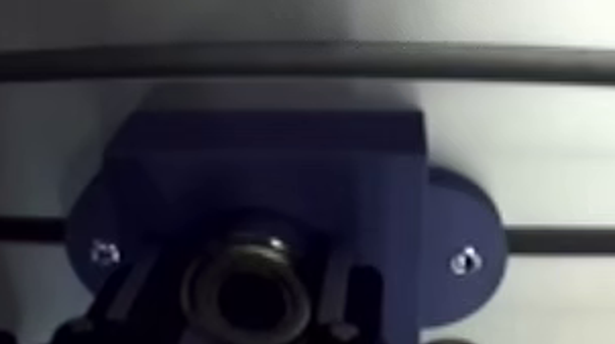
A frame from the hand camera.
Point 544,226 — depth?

20.2 cm

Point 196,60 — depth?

19.6 cm

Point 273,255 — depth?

17.1 cm

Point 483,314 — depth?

21.6 cm

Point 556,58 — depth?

18.6 cm

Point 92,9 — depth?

18.7 cm

